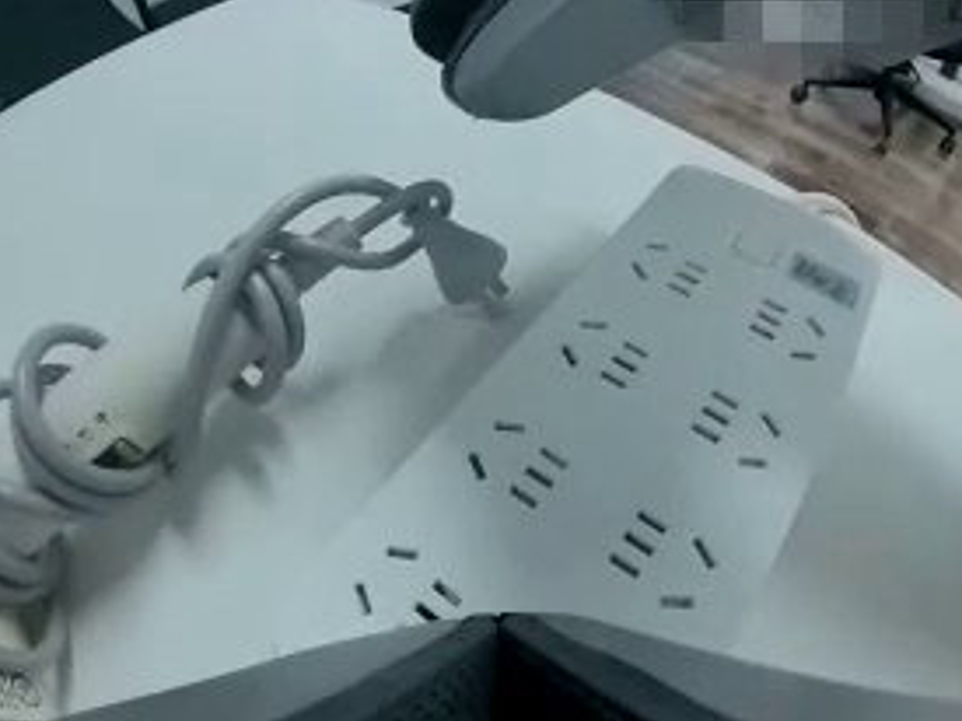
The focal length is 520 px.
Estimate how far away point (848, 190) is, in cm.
142.8
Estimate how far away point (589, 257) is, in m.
0.229
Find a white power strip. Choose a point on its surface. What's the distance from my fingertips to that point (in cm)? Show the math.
Where the fingertips would meet: pixel (522, 599), depth ≈ 11.0 cm
White power strip: pixel (624, 470), depth ≈ 12.9 cm
Forward = object depth − fingertip depth = 12.9 − 11.0 = 1.9 cm
Right of the fingertips ≈ 2.7 cm
Down from the fingertips ≈ -2.5 cm
Total distance = √(forward² + right² + down²) = √(1.9² + 2.7² + (-2.5)²) = 4.1 cm
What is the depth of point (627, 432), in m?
0.135
